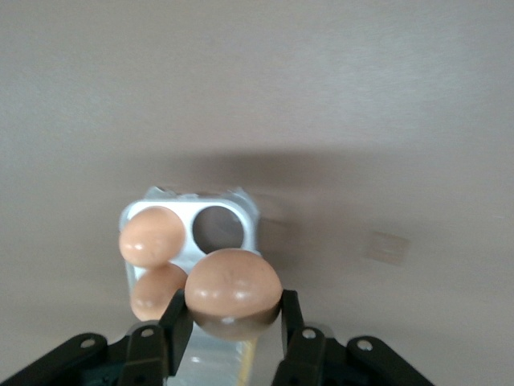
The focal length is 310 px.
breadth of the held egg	4.4 centimeters
